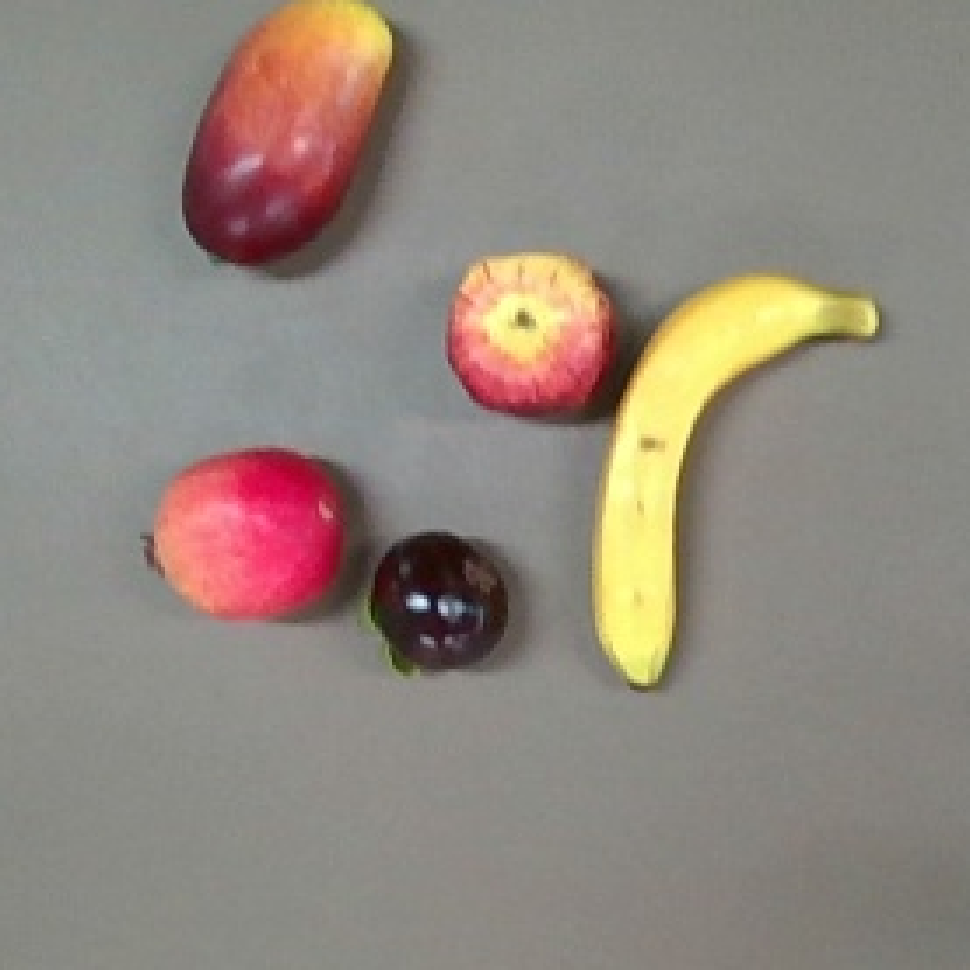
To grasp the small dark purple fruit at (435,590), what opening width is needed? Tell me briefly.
Looks like 5.8 centimeters.
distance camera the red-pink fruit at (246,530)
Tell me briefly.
Approximately 56.1 centimeters.
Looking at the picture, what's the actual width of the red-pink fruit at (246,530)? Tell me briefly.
Just about 8.0 centimeters.
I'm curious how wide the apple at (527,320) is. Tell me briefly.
6.7 centimeters
